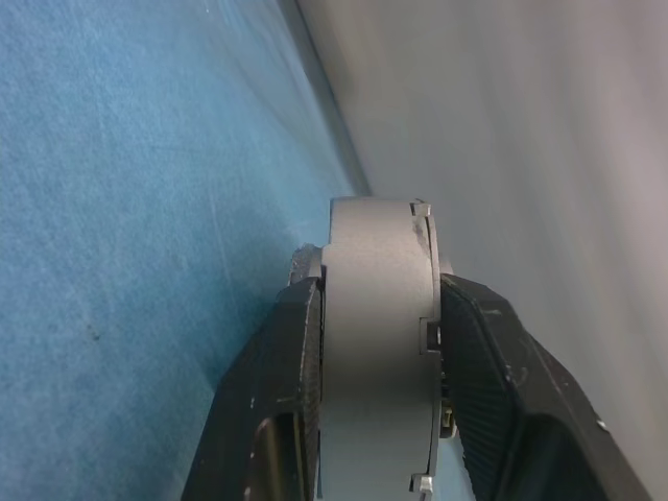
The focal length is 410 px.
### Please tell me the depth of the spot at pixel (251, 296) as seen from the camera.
Approximately 0.146 meters.

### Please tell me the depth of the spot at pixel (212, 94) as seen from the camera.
Approximately 0.186 meters.

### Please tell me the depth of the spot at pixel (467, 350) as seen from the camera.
Approximately 0.074 meters.

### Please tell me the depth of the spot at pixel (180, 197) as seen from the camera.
Approximately 0.126 meters.

